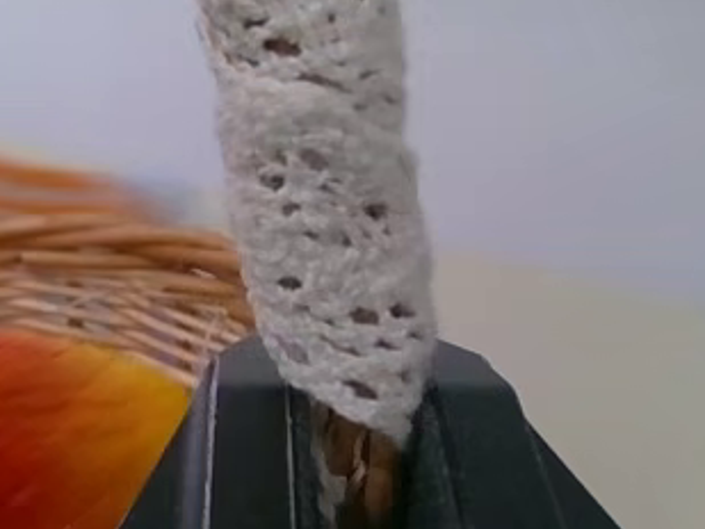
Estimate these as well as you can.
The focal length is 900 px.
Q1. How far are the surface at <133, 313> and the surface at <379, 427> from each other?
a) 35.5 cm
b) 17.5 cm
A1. b)

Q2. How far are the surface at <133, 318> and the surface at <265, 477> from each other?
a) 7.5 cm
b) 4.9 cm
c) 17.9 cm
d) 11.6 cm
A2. c)

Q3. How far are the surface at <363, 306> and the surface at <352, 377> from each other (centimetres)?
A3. 0.6 cm.

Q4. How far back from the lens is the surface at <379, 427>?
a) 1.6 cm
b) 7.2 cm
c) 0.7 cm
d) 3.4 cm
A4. b)

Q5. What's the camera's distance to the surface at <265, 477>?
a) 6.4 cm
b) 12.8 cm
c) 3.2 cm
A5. a)

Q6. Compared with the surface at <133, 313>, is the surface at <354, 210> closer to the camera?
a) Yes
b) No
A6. a)

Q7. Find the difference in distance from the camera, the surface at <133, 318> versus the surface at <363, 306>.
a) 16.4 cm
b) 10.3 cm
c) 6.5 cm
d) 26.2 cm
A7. a)

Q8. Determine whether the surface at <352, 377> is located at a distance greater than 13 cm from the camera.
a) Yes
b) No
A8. b)

